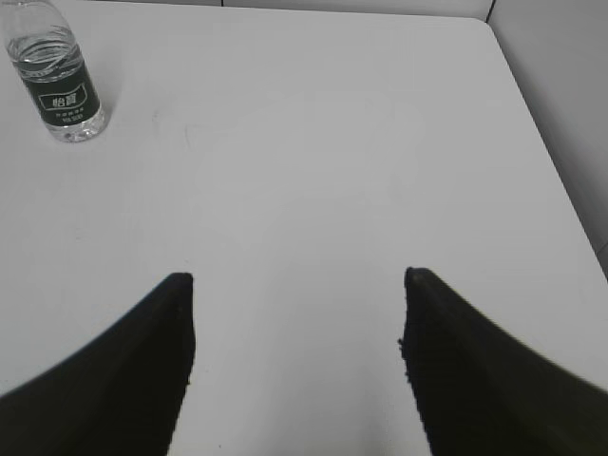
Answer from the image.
- How far are the fingers' ends from the bottle at pixel x=43, y=49? I need it in centimeters.
- roughly 40.1cm
